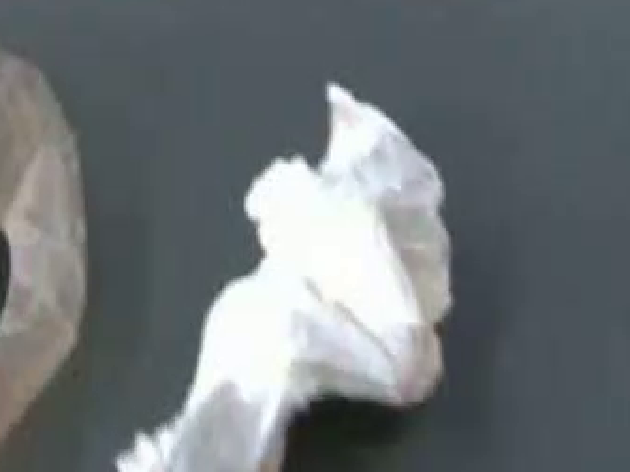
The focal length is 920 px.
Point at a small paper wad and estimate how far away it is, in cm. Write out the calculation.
Location: (305, 311)
Endpoints: (216, 297), (424, 399)
Apparent span = √((424 − 216)² + (399 − 297)²) = 232 px
Actual span ≈ 3.7 cm
Distance = focal length × actual span / apparent span = 920 × 3.7 / 232 = 14.7 cm
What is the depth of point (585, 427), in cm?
16.2
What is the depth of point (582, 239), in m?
0.184
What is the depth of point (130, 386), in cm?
17.8
